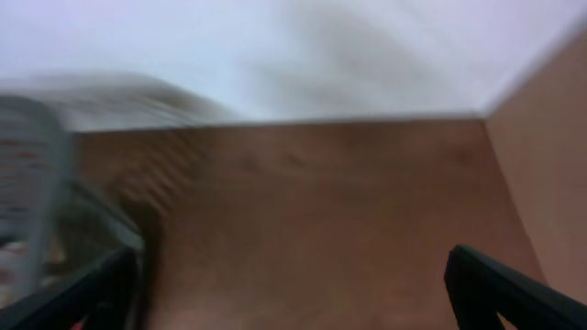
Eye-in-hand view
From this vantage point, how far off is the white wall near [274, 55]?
413 mm
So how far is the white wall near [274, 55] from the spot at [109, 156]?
353 mm
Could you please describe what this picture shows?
It is a blurry view of a mostly bare brown surface with a white area behind it, a greyish container-like object on the left, a tan surface on the right, and two black gripper fingertips at the bottom corners.
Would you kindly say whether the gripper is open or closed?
Open
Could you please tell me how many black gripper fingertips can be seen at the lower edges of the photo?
Two
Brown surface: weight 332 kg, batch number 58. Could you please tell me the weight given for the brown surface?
The weight given for the brown surface is 332 kg.
